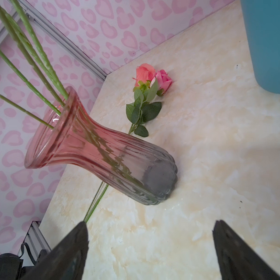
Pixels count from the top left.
[INFO] end effector approach offset of the pink rose seen at (164, 79): 14.0 inches
[INFO] the pink rose seen at (164, 79) vertical displacement from gripper boresight, wrist camera: 1.5 inches up
[INFO] the pink rose seen at (164, 79) left or right of hand: right
